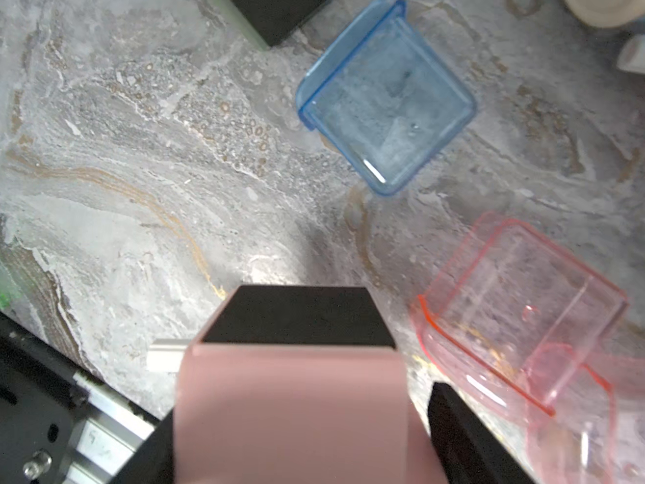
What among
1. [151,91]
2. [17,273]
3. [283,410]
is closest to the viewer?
[283,410]

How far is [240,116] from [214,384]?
0.12 meters

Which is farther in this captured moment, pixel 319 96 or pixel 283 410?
pixel 319 96

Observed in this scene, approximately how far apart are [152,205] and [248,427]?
0.453ft

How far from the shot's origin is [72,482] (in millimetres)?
201

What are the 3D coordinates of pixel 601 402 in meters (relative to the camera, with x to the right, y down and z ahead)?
(0.118, 0.063, 0.145)

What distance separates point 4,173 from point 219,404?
0.691 feet

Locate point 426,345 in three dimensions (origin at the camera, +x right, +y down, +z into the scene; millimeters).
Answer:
(48, 44, 156)

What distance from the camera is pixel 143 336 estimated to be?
182mm

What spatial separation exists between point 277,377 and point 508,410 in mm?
133

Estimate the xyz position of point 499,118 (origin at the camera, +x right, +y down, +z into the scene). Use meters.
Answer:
(0.076, -0.050, 0.138)

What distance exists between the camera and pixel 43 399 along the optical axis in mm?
186

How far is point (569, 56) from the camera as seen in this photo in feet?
0.43

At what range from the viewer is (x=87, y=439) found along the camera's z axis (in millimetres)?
196

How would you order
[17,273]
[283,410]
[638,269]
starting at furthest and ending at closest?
[17,273], [638,269], [283,410]

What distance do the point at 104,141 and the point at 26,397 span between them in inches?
5.46

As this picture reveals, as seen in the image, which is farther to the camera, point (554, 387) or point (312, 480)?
point (554, 387)

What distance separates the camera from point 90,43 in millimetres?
167

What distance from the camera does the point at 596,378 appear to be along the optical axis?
0.468ft

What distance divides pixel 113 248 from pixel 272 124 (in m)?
0.11

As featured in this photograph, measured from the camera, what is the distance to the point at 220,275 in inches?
6.70

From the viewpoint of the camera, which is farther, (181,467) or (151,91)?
(151,91)

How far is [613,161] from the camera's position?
133mm
